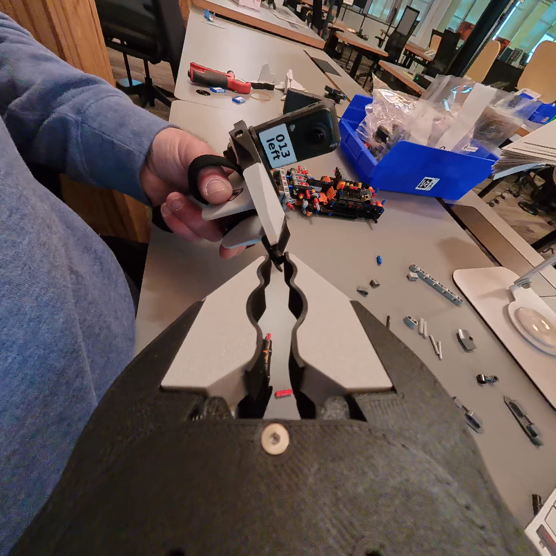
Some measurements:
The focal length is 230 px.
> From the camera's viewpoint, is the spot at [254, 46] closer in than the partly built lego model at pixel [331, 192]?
No.
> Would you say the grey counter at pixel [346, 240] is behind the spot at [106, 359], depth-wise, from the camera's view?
Yes.
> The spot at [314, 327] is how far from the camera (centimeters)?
About 8.2 cm.
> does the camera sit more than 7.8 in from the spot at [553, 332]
Yes.
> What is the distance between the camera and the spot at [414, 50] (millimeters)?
About 4264 mm.
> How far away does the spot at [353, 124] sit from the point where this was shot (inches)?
About 22.1 in.
